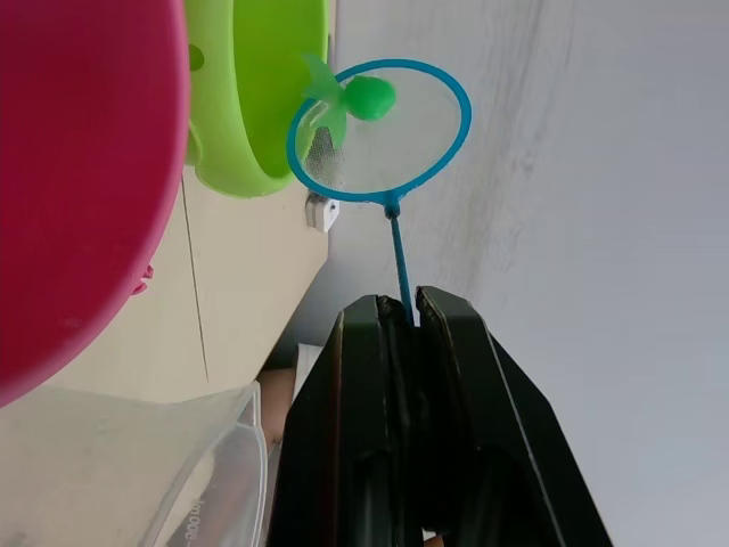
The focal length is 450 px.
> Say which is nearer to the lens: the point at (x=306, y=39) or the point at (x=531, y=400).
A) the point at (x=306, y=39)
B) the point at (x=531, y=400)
B)
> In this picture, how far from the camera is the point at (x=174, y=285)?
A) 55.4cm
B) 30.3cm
B)
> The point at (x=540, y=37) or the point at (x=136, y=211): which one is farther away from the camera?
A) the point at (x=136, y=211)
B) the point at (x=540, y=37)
B)
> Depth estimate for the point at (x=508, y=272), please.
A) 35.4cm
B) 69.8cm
B)
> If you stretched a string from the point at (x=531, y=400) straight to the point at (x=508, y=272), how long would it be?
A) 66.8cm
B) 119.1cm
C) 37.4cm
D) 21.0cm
A)
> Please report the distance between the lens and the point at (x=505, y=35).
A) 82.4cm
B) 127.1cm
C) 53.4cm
C)
